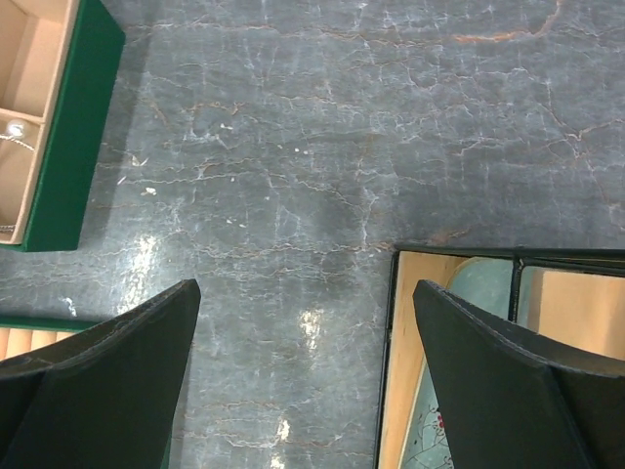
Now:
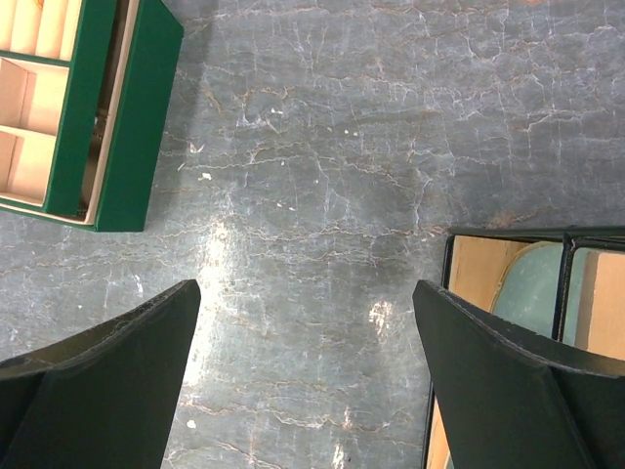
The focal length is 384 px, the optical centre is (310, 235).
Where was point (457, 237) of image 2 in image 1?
[402, 253]
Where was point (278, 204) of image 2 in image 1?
[228, 221]
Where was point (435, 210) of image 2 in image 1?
[381, 227]
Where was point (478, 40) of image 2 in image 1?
[417, 71]
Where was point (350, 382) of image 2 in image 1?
[302, 398]
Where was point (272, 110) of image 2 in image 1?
[222, 126]
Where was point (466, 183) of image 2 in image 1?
[408, 201]
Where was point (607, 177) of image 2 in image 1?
[525, 198]
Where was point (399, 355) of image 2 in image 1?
[350, 367]
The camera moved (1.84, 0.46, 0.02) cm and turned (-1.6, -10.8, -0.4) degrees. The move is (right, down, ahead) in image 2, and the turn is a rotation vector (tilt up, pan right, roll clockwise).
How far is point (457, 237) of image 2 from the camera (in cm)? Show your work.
Match in image 1: (402, 253)
Lens distortion: small
Without the rotation = (402, 253) rotated by (1.6, 10.8, 0.4) degrees = (483, 244)
Parallax in x = 483 − 457 = 26 px
Pixels from centre = 483 − 310 = 173 px
Depth = (focal length × move right − pixels from centre × move ahead) ÷ parallax = (384 × 1.84 − 173 × 0.02) ÷ 26 = (706.56 − 3.46) ÷ 26 = 703.1 ÷ 26 = 27.0 cm
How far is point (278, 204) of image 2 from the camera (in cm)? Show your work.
Match in image 1: (228, 221)
Lens distortion: small
Without the rotation = (228, 221) rotated by (1.6, 10.8, 0.4) degrees = (302, 210)
Parallax in x = 302 − 278 = 24 px
Pixels from centre = 302 − 310 = -8 px
Depth = (focal length × move right − pixels from centre × move ahead) ÷ parallax = (384 × 1.84 − (-8) × 0.02) ÷ 24 = (706.56 − (-0.16)) ÷ 24 = 706.72 ÷ 24 = 29.4 cm
